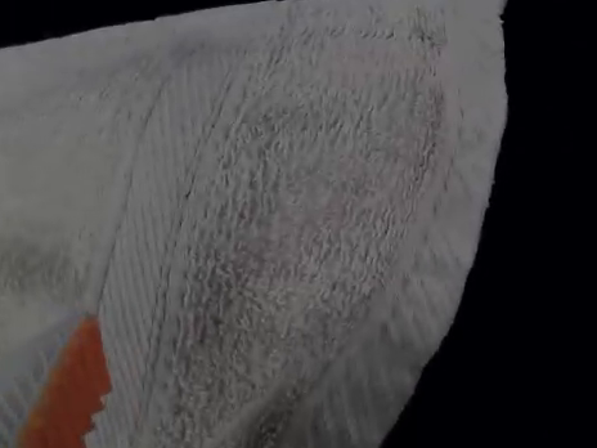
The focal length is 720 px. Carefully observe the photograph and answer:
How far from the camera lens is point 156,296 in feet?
0.553

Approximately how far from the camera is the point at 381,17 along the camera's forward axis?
0.167m

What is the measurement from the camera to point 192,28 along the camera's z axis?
18.9cm

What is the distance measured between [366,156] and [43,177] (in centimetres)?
9.7

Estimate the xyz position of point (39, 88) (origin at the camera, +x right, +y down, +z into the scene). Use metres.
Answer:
(-0.083, -0.043, 0.207)

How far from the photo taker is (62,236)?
0.185m

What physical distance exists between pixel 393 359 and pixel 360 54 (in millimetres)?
72

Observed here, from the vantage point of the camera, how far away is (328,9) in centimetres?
17.3

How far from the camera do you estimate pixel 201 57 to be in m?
0.184

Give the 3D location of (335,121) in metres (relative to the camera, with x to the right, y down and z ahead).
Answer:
(0.008, -0.024, 0.163)

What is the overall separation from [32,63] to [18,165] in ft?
0.121

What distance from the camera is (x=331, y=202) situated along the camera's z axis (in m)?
0.160

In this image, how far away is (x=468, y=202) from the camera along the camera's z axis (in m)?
0.146

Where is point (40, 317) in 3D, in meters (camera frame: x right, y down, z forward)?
(-0.072, 0.026, 0.182)

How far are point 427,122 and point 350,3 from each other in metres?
0.040

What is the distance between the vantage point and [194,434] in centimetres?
15.6

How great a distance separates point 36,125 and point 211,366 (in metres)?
0.097

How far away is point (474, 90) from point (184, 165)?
0.072m

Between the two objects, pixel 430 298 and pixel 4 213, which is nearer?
pixel 430 298
